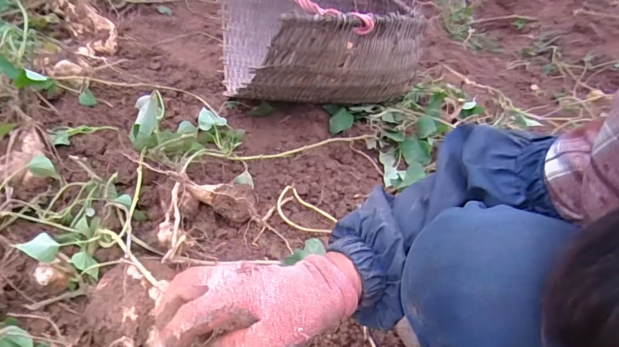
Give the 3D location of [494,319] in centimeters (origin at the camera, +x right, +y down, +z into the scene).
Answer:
(10.2, 8.1, 23.0)

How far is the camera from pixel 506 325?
0.228 meters

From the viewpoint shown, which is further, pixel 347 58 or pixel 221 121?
pixel 221 121

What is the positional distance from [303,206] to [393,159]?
25.1cm

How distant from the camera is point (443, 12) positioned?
82.01 inches

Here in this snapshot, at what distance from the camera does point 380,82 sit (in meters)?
0.775

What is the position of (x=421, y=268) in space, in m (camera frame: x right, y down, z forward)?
(0.075, 0.064, 0.274)

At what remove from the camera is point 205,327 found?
271mm

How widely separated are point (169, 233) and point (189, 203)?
6.5 cm

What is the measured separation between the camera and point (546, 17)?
2.026 m

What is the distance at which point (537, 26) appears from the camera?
1973 millimetres

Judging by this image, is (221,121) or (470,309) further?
(221,121)

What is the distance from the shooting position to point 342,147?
0.812 meters

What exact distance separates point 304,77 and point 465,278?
0.514 m

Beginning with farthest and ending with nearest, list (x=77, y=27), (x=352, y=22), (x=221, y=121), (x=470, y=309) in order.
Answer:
(x=77, y=27) → (x=221, y=121) → (x=352, y=22) → (x=470, y=309)

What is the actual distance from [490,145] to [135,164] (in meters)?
0.544

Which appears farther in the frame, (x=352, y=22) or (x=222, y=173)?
(x=222, y=173)

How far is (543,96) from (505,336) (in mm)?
1255

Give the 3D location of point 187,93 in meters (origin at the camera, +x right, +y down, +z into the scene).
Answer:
(-0.280, -0.184, 0.880)

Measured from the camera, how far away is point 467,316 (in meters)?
0.235

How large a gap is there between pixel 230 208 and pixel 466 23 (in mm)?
1851

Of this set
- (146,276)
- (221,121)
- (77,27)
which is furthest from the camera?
(77,27)

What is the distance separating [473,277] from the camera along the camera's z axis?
23.9 cm
